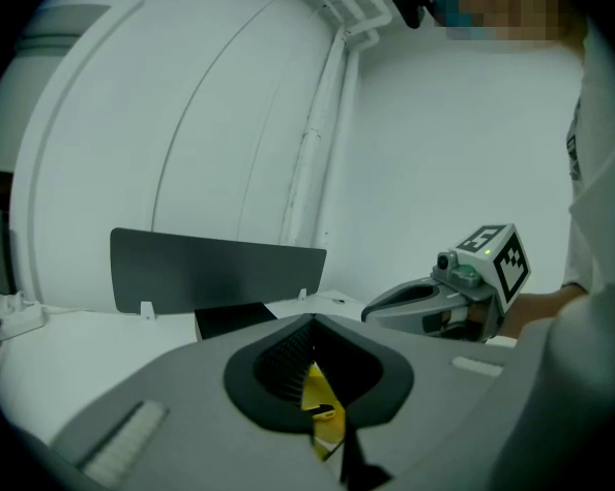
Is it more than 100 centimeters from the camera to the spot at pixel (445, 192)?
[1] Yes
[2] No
2
